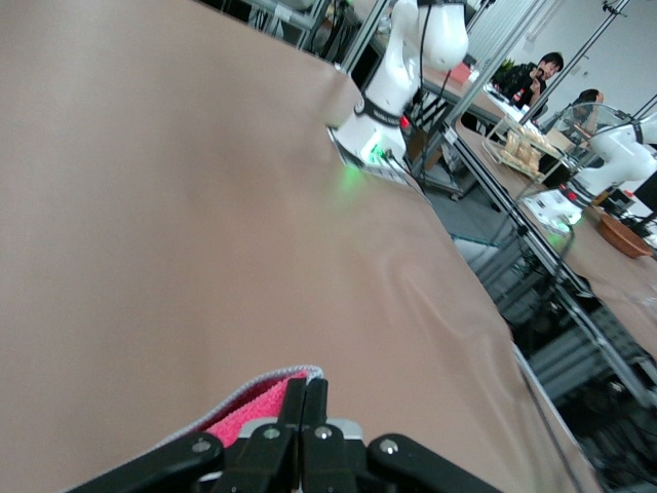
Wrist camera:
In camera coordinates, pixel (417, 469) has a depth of 9.9 centimetres.
